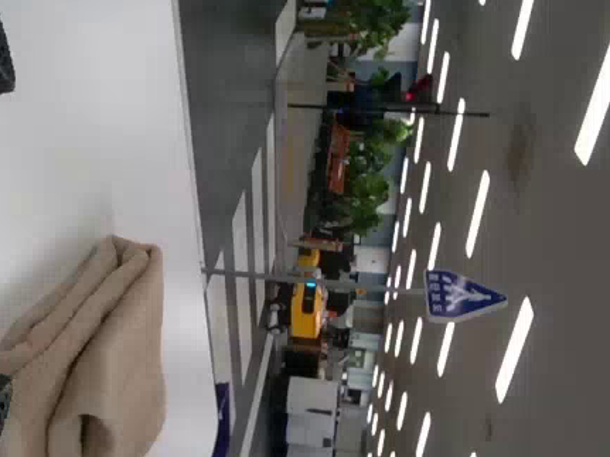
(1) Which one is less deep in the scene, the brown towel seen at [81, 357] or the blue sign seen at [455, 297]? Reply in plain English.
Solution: Comparing how far the brown towel seen at [81, 357] and the blue sign seen at [455, 297] are from the camera, the nearer is the brown towel.
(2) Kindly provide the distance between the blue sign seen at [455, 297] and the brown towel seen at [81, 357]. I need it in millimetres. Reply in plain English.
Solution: As the crow flies, the blue sign seen at [455, 297] to the brown towel seen at [81, 357] is 3449 mm.
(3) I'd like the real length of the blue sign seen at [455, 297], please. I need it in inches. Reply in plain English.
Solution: The true length of the blue sign seen at [455, 297], not its pixel size, is 19.3 in.
